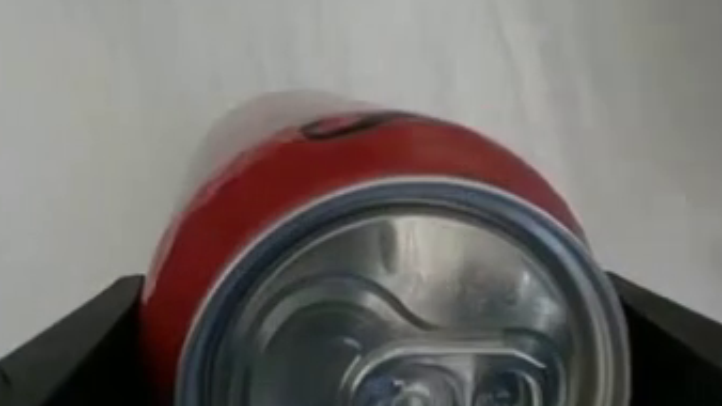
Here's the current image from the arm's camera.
- Estimate the distance between the camera and the surface at column 509, row 266. Report lengths in centimeters.
- 8.1 cm
- Compute the depth of the surface at column 265, row 180 in camera coordinates. Report lengths in centimeters.
- 8.5 cm
- The surface at column 338, row 67: more than 70 cm from the lens or not?
- No
- distance from camera to the surface at column 374, row 35 in centimeters?
- 30.4 cm
- Give the depth of the surface at column 112, row 137 relative to the camera. Report lengths in centimeters.
- 30.0 cm
- Relative to the camera, is the surface at column 445, row 169 nearer than the surface at column 665, row 169?
- Yes
